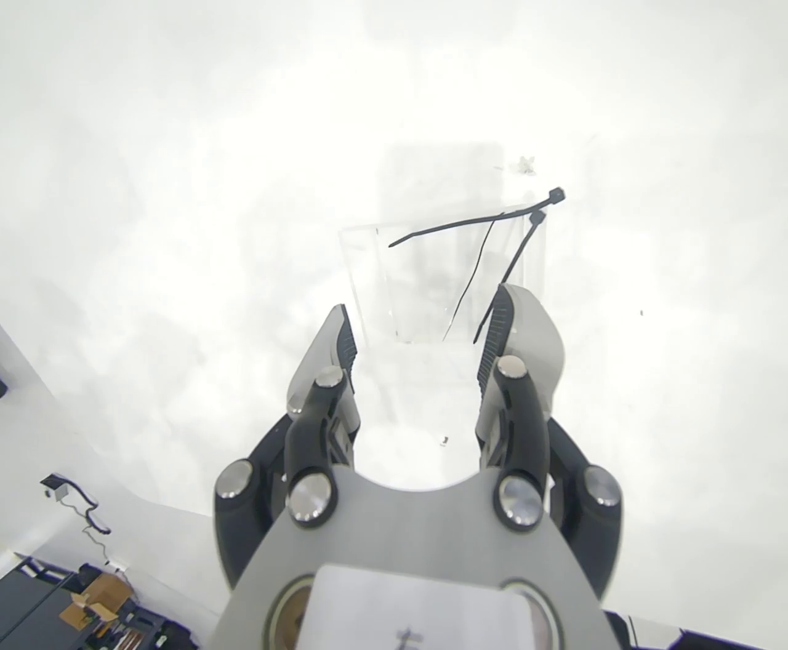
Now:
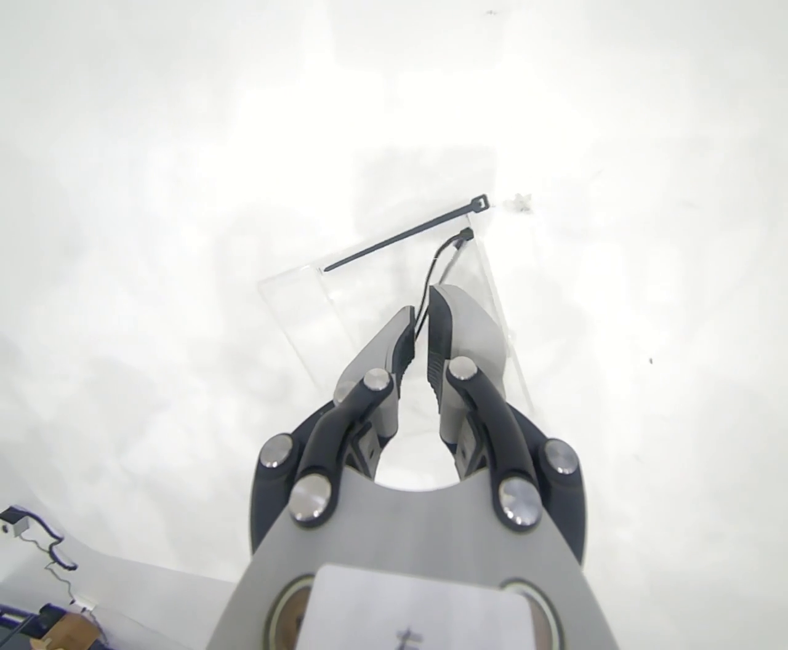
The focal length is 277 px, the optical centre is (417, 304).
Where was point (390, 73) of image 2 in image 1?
[409, 46]
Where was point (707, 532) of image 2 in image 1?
[695, 481]
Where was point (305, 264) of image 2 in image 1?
[330, 226]
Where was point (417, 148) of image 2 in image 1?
[432, 115]
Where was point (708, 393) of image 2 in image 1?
[696, 345]
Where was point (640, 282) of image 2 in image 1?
[634, 238]
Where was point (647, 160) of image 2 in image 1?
[641, 122]
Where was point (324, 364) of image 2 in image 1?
hidden
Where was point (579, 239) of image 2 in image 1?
[578, 199]
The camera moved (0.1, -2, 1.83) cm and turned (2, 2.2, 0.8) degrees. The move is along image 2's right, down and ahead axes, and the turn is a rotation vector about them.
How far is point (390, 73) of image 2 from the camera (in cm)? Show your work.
Match in image 1: (409, 46)
Lens distortion: small
Without the rotation = (409, 46) rotated by (-2, -2.2, -0.8) degrees = (395, 63)
Shift in y = 63 - 73 = -10 px
Pixels from centre = 63 - 304 = -241 px
Depth = (focal length · move down - pixels from centre · move ahead) / shift = (277 · (-2) - (-241) · 1.83) / (-10) = (-554 - (-441.03)) / (-10) = -112.97 / (-10) = 11.3 cm
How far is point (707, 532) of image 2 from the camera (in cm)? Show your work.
Match in image 1: (695, 481)
Lens distortion: small
Without the rotation = (695, 481) rotated by (-2, -2.2, -0.8) degrees = (683, 484)
Shift in y = 484 - 532 = -48 px
Pixels from centre = 484 - 304 = 180 px
Depth = (focal length · move down - pixels from centre · move ahead) / shift = (277 · (-2) - 180 · 1.83) / (-48) = (-554 - 329.4) / (-48) = -883.4 / (-48) = 18.4 cm
